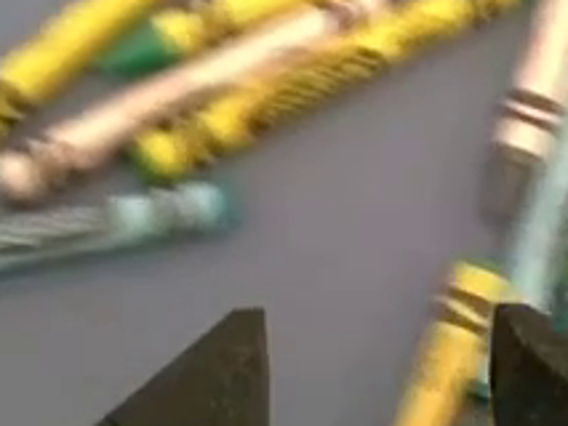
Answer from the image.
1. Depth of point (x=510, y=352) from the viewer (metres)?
Around 0.097 metres
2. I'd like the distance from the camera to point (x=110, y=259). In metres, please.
Around 0.155 metres
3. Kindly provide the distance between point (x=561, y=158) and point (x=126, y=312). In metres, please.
Around 0.085 metres
